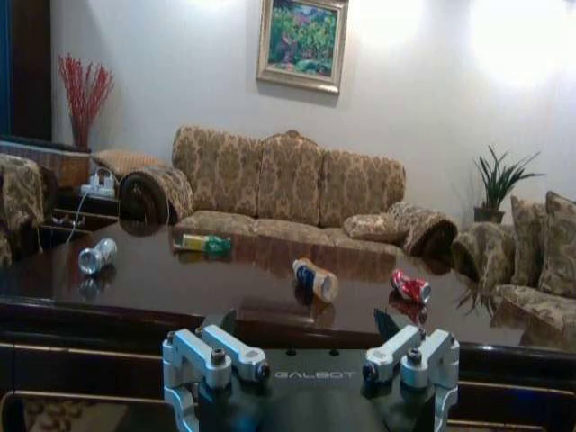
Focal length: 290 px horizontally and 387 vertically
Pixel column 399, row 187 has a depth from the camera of 2605mm.
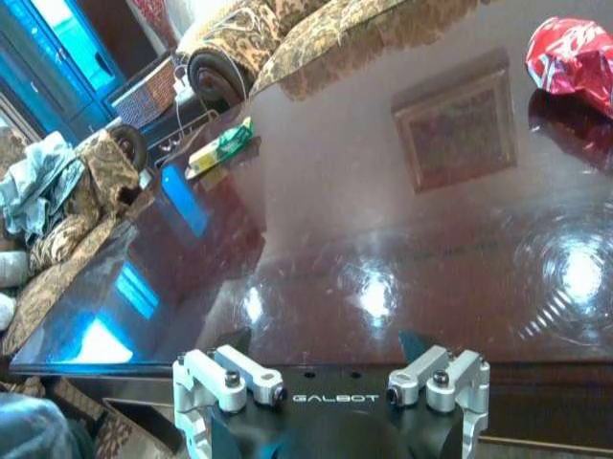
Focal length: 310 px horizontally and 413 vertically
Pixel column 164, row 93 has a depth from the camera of 2066mm.
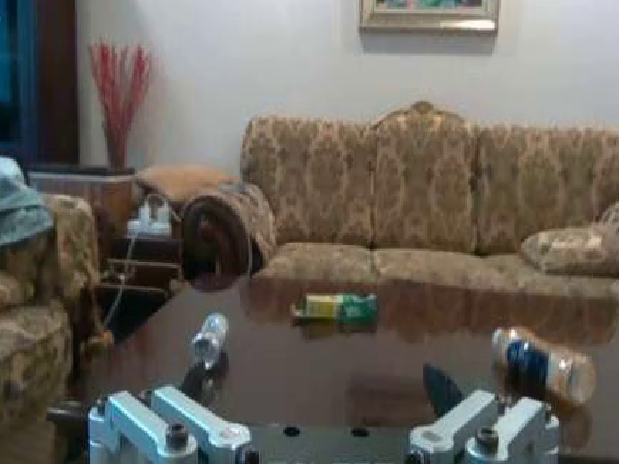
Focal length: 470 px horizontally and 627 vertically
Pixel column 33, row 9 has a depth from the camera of 2519mm.
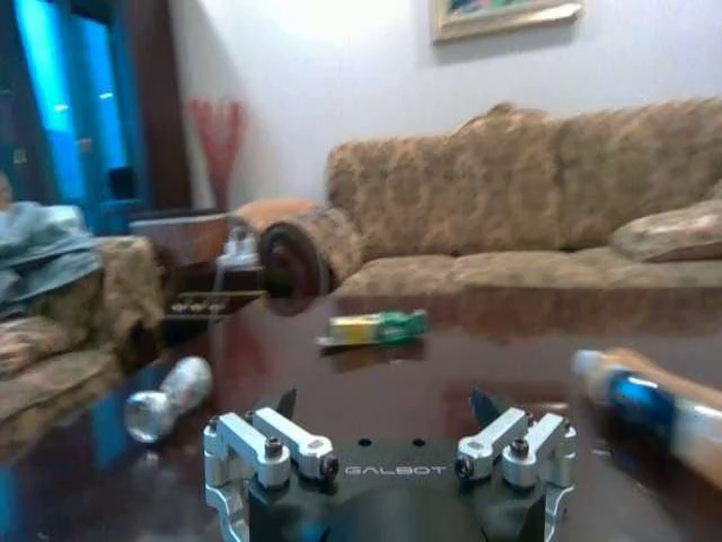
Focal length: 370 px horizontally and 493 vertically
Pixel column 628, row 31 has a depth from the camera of 1991mm.
